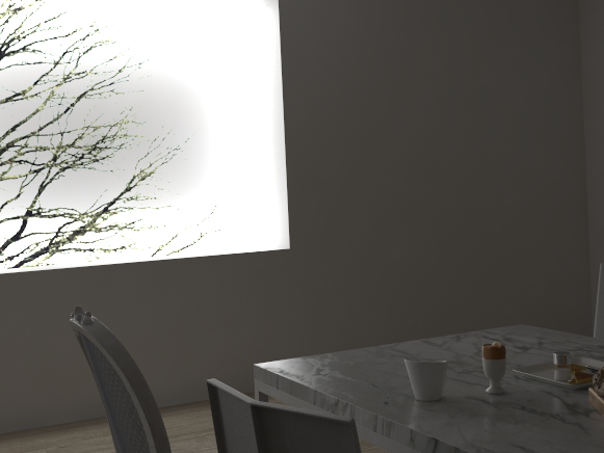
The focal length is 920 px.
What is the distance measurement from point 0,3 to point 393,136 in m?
2.08

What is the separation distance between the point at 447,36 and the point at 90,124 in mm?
1990

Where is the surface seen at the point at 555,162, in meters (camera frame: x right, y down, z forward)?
(1.51, -0.38, 5.43)

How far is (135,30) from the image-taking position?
185 inches

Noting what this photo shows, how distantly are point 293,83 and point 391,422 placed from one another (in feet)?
10.2

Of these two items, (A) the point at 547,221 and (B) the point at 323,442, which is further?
(A) the point at 547,221

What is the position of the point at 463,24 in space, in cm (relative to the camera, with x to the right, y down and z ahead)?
(91, -114, 511)

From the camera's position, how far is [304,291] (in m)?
4.72

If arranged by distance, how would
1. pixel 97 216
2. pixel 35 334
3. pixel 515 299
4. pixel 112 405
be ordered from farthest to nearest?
1. pixel 515 299
2. pixel 97 216
3. pixel 35 334
4. pixel 112 405

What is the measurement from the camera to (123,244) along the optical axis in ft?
15.5

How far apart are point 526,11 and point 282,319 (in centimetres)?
232

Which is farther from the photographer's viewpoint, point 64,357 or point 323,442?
point 64,357

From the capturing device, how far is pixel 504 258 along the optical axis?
17.3 ft

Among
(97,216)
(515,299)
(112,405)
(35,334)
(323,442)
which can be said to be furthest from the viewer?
(515,299)

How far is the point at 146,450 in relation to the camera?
1.67 meters

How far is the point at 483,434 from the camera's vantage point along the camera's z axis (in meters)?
1.64

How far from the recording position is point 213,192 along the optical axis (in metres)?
4.92

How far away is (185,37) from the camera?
483 centimetres

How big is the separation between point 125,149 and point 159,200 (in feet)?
1.03

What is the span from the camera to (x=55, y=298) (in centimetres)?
418

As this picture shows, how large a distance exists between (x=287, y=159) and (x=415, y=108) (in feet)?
2.70

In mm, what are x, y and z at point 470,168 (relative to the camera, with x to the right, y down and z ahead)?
(950, -325, 5157)

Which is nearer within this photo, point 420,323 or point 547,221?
point 420,323
